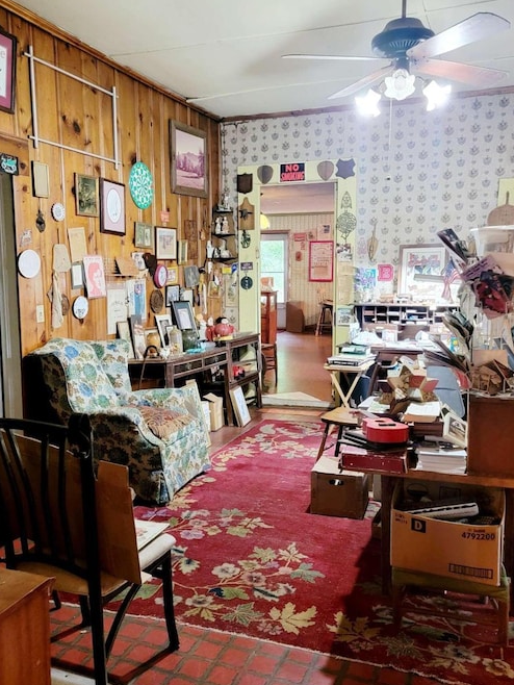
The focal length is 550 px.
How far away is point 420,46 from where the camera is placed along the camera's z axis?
294 centimetres

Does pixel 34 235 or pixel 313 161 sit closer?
pixel 34 235

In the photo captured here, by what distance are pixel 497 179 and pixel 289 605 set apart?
453 cm

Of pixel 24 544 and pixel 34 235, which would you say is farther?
pixel 34 235

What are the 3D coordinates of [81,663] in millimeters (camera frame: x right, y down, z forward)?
(-658, 1206, 2095)

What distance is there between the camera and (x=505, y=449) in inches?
84.7

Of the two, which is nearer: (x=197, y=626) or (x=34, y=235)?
(x=197, y=626)

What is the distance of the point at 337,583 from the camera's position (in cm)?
264

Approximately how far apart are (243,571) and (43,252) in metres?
2.45

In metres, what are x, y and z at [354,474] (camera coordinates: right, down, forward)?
(0.59, 0.80, 3.35)

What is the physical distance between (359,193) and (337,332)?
1505 millimetres

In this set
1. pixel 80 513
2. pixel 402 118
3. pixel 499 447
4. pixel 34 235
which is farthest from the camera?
pixel 402 118

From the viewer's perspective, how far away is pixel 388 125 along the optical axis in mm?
5611

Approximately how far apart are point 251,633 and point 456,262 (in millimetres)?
1759

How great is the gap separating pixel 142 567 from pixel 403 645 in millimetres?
1102

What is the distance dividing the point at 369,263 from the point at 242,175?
177 centimetres

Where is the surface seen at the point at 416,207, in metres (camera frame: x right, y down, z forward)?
(1.64, -1.39, 5.63)

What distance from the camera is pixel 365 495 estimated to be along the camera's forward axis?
3.40 meters

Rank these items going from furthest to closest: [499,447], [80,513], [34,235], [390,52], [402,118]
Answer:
[402,118]
[34,235]
[390,52]
[499,447]
[80,513]

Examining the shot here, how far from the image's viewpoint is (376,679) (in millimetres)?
2020

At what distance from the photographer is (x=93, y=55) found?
13.7ft

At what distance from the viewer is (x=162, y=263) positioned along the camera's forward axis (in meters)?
5.21

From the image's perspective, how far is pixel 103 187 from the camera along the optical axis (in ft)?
14.3
